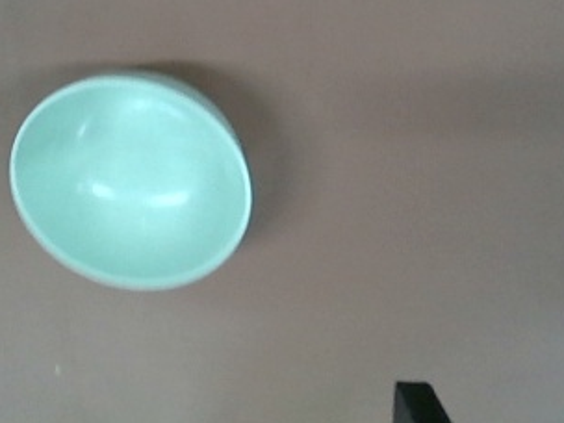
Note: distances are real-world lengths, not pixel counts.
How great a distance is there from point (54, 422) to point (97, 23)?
34.7 cm

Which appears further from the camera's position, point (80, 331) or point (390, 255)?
point (80, 331)

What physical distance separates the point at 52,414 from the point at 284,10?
38.4 cm

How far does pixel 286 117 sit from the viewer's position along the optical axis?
1.382ft

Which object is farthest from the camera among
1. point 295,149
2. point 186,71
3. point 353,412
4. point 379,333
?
point 353,412

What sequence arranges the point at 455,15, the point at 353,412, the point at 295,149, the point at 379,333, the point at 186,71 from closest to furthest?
1. the point at 455,15
2. the point at 186,71
3. the point at 295,149
4. the point at 379,333
5. the point at 353,412

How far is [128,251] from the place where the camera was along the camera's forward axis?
0.444 meters

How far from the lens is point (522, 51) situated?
391 millimetres

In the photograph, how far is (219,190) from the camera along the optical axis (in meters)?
0.430

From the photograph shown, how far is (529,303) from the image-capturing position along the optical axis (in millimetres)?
493

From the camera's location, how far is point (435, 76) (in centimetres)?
40.2

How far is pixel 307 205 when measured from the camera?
1.496ft

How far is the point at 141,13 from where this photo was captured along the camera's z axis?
38.7cm

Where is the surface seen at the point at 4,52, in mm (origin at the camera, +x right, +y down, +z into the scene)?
(-162, -93, 404)

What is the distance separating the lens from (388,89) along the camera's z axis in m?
0.408

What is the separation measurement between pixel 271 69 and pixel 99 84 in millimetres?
97

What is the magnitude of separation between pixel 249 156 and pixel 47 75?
0.427ft

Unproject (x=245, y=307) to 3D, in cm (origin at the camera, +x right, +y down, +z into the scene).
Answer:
(-2.6, 6.5, 50.7)

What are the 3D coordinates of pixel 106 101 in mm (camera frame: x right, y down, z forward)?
(-103, -65, 411)

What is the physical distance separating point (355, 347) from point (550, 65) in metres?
0.238

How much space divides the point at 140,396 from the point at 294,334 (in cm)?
13.7

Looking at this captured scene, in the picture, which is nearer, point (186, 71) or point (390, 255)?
point (186, 71)

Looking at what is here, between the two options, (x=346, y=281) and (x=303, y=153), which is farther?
(x=346, y=281)
